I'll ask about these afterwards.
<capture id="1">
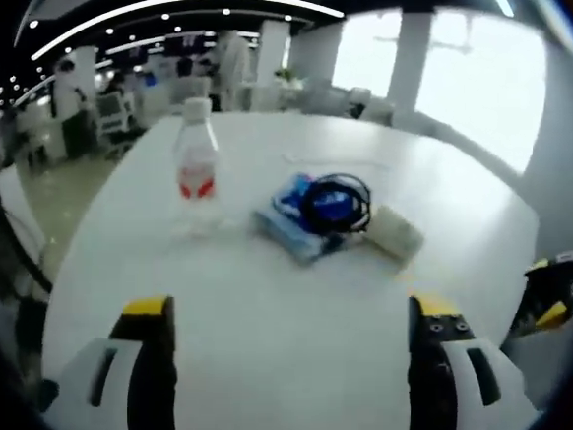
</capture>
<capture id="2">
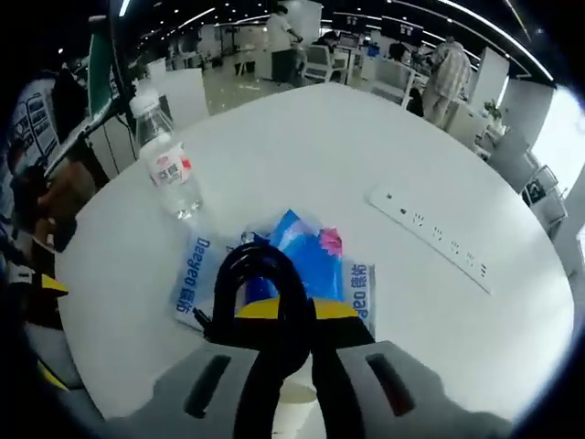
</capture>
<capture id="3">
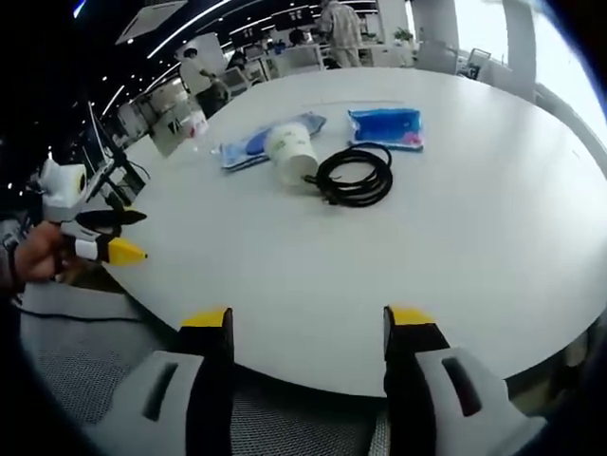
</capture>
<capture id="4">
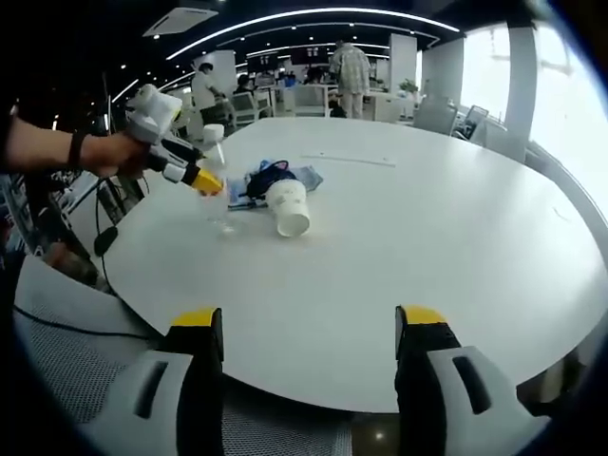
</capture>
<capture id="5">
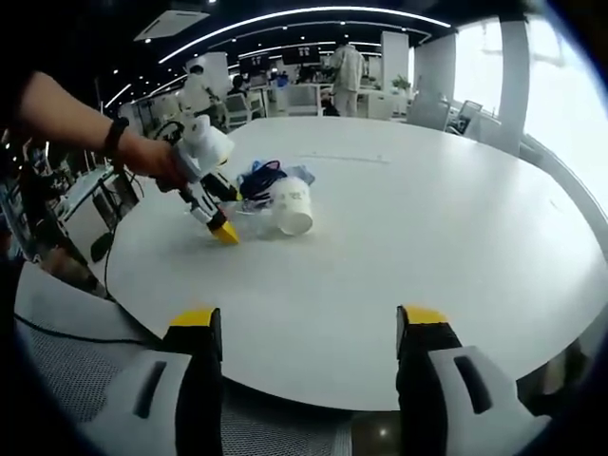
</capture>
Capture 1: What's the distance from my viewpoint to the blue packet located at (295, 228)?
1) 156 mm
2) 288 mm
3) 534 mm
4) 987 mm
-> 2)
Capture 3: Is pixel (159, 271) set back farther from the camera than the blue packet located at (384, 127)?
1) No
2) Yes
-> 1)
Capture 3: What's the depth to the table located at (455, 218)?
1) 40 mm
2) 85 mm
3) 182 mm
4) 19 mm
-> 3)
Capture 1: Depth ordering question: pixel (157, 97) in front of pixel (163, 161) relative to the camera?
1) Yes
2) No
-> 2)
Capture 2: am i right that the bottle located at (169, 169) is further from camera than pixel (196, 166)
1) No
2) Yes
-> 1)
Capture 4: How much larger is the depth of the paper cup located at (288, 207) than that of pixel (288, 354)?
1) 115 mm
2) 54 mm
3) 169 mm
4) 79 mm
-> 1)
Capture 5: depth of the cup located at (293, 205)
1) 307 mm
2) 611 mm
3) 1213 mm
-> 1)
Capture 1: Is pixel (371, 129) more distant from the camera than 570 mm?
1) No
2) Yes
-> 2)
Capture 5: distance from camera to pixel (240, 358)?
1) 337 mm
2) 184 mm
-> 2)
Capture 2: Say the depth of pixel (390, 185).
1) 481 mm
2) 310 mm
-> 2)
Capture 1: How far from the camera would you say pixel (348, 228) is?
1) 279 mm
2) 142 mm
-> 1)
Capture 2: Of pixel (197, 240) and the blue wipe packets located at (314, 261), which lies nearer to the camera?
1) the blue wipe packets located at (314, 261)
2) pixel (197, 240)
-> 1)
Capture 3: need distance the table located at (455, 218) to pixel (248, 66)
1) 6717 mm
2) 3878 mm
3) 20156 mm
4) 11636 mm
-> 2)
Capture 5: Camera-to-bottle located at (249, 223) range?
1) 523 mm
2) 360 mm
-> 2)
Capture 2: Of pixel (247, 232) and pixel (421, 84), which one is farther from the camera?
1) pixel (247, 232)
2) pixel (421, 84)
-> 2)
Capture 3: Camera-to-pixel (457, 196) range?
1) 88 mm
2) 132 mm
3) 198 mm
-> 3)
